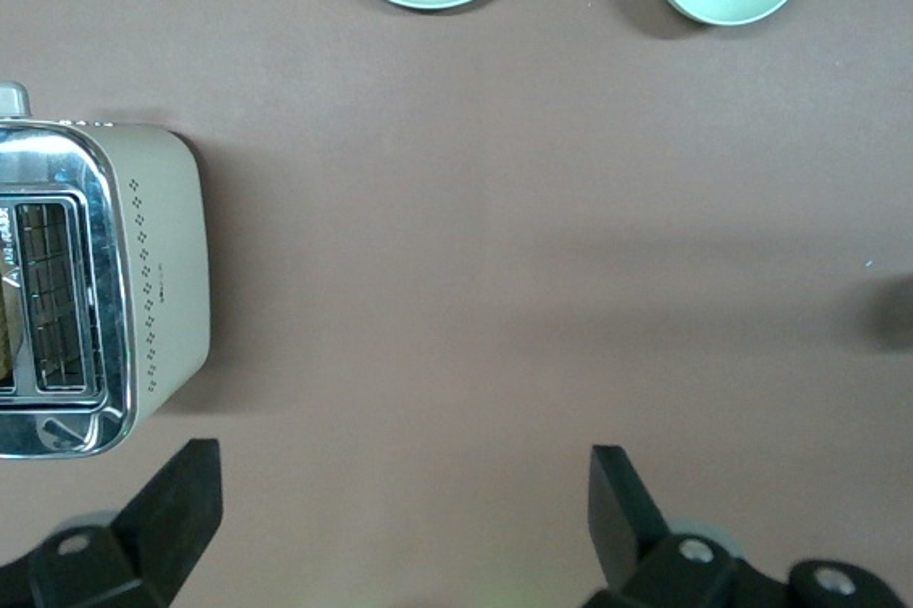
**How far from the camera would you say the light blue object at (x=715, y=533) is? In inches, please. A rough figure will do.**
Close to 26 in.

